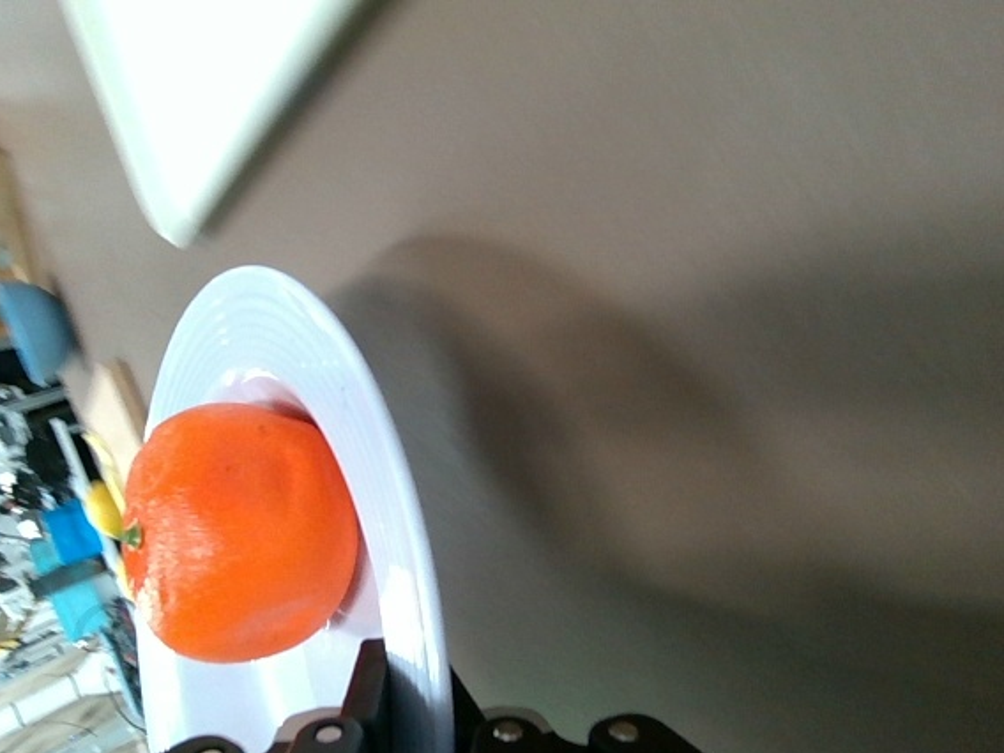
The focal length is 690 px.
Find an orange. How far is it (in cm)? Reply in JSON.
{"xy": [243, 522], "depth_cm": 16.2}
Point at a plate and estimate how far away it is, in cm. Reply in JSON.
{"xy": [258, 340], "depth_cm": 17.2}
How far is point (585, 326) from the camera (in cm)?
16.2
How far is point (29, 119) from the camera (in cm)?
62.3
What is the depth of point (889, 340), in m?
0.110
